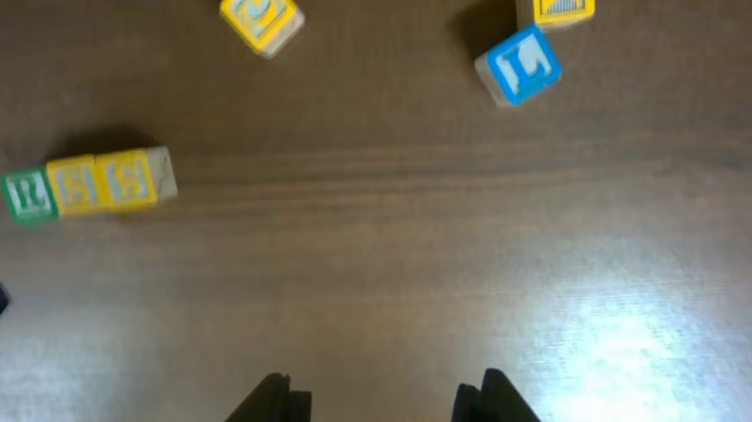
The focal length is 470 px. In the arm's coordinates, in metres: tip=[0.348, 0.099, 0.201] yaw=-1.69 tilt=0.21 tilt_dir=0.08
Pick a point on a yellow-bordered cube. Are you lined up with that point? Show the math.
Yellow-bordered cube: at (77, 186)
Going straight down, the gripper lands at: (368, 209)
Offset right in the image ≈ -0.169 m
Offset up in the image ≈ 0.018 m
Image right, in the arm's axes = (cos(yaw), sin(yaw)) = (cos(-1.69), sin(-1.69)) = (-0.119, -0.993)
Image up, in the arm's axes = (-sin(yaw), cos(yaw)) = (0.993, -0.119)
Move = offset right * image right + offset up * image up = -0.169 * (-0.119, -0.993) + 0.018 * (0.993, -0.119) = (0.038, 0.166) m
Goal = tip + move = (0.348, 0.099) + (0.038, 0.166) = (0.386, 0.265) m
Distance to move = sqrt(0.038^2 + 0.166^2) = 0.170 m
Lined up (within 0.02 m)? 0.170 >= 0.02, so no
